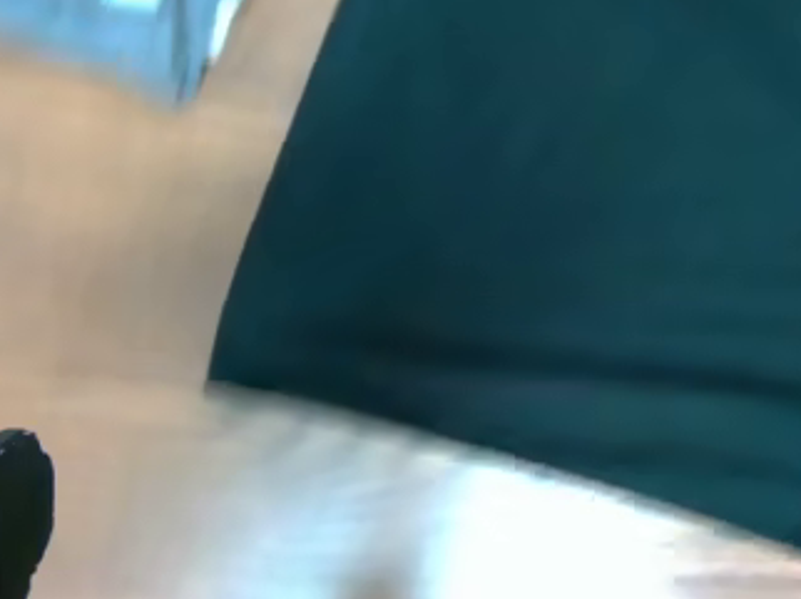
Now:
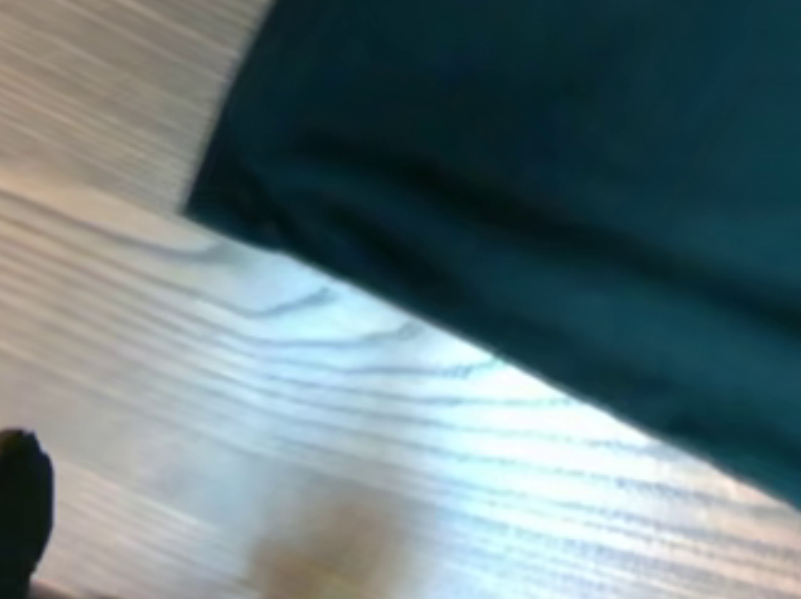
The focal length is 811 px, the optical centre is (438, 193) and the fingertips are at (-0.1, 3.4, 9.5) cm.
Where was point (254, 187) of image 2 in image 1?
[257, 363]
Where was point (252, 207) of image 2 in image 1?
[254, 378]
